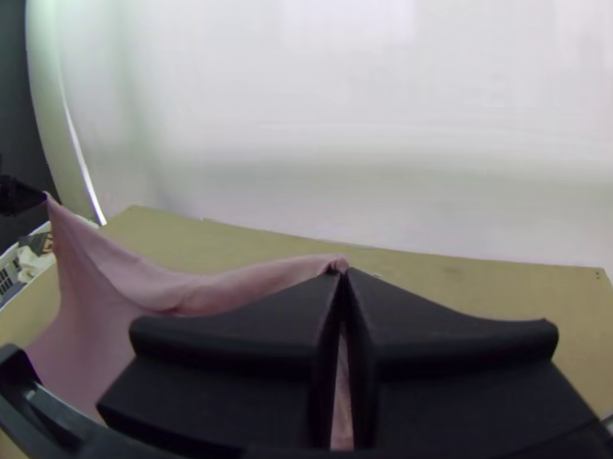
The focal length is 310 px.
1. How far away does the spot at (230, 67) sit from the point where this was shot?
554 millimeters
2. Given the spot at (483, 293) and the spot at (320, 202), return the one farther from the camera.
the spot at (320, 202)
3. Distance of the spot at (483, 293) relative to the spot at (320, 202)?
379 millimeters
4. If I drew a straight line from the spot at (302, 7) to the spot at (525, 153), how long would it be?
472 millimeters
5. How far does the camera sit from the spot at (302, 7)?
430 millimeters
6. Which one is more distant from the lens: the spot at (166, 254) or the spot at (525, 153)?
the spot at (166, 254)
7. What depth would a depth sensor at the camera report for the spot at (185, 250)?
613 millimeters
